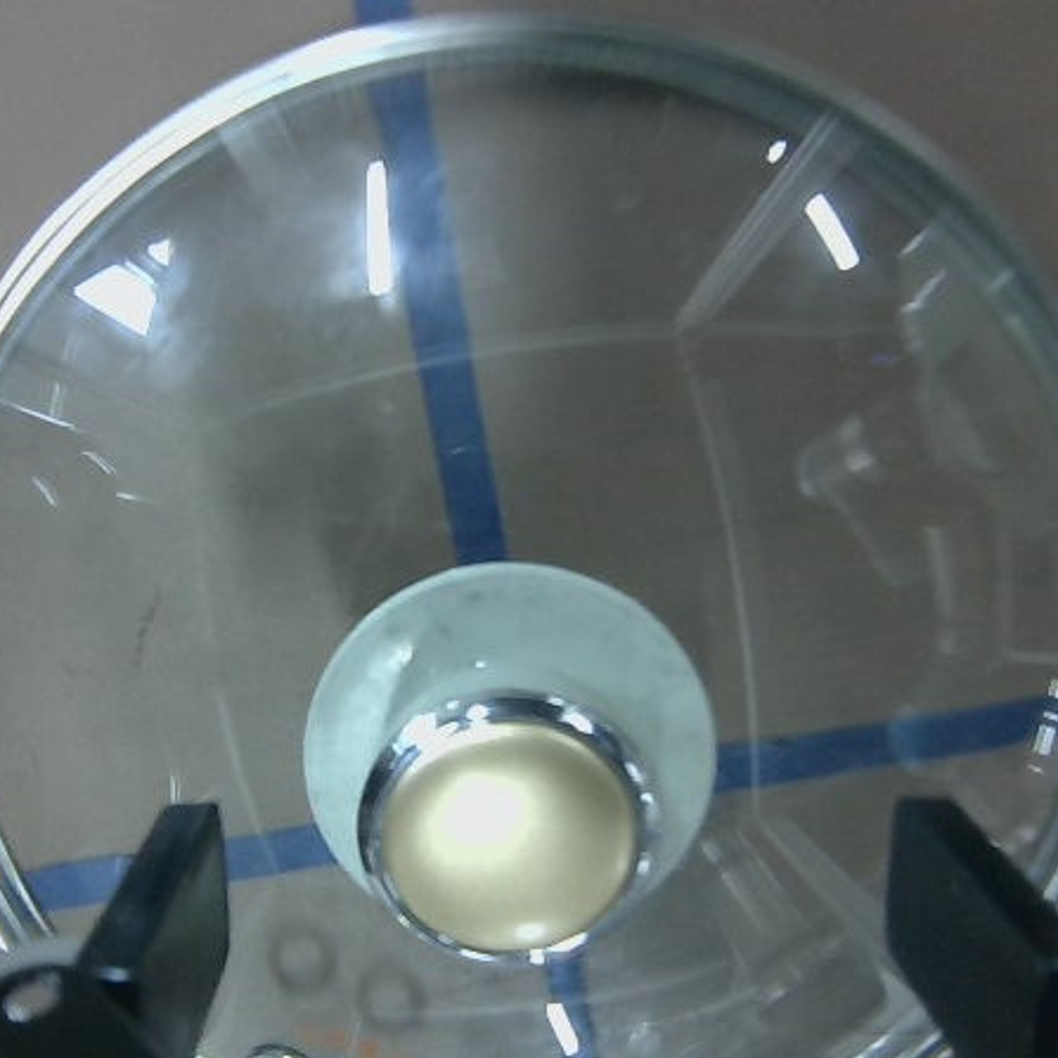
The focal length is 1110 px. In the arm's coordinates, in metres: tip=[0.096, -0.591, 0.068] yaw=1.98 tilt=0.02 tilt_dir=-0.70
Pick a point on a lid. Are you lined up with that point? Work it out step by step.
Lid: at (559, 396)
Spot straight below the gripper: (555, 833)
Error right in the picture ≈ 0.002 m
Error up in the picture ≈ 0.058 m
Picture right, in the arm's axes = (cos(yaw), sin(yaw)) = (cos(1.98), sin(1.98)) = (-0.398, 0.917)
Picture up, in the arm's axes = (-sin(yaw), cos(yaw)) = (-0.917, -0.398)
Move = error right × picture right + error up × picture up = 0.002 × (-0.398, 0.917) + 0.058 × (-0.917, -0.398) = (-0.054, -0.021) m
Target = tip + move = (0.096, -0.591) + (-0.054, -0.021) = (0.042, -0.612) m
Length of the move = √((-0.054)² + (-0.021)²) = 0.058 m
Lined up (within 0.02 m)? 0.058 ≥ 0.02, so no
